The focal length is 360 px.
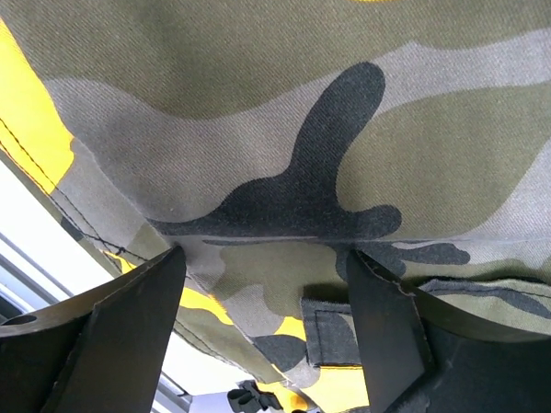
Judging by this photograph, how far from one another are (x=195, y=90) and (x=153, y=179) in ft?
0.114

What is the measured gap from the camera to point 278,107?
0.111m

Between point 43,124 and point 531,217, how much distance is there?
177 mm

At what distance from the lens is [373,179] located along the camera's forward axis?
0.123 metres

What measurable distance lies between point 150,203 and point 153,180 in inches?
0.40

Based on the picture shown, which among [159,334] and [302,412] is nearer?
[159,334]

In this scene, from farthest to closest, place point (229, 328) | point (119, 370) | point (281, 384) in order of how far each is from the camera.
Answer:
point (281, 384), point (229, 328), point (119, 370)

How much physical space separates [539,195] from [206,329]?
0.176 meters

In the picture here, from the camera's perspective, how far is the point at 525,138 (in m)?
0.112

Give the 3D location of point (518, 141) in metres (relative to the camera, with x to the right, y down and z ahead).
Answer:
(0.077, -0.021, 0.113)

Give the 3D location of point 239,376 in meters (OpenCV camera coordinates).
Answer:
(-0.028, 0.131, 0.273)

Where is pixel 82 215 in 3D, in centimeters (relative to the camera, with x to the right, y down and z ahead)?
(-8.8, 0.4, 16.4)

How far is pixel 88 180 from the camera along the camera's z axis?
0.484ft

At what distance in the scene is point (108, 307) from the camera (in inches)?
3.30

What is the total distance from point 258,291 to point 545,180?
120 millimetres

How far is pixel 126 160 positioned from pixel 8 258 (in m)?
0.148

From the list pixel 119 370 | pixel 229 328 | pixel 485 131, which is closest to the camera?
pixel 119 370

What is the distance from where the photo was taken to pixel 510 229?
0.126 metres

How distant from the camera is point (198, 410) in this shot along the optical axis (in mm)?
351

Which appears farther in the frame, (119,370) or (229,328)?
(229,328)

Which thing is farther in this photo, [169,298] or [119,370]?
[169,298]

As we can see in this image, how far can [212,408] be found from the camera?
0.345 m

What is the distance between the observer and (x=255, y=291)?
16.7cm
